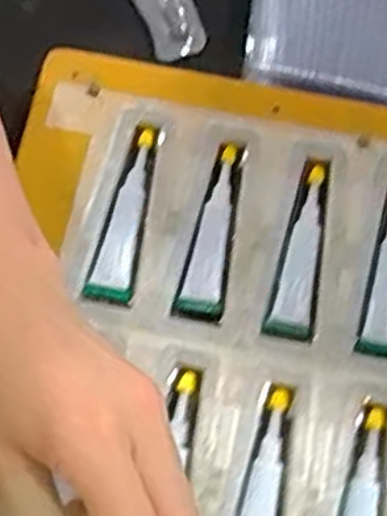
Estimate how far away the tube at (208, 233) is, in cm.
39.7
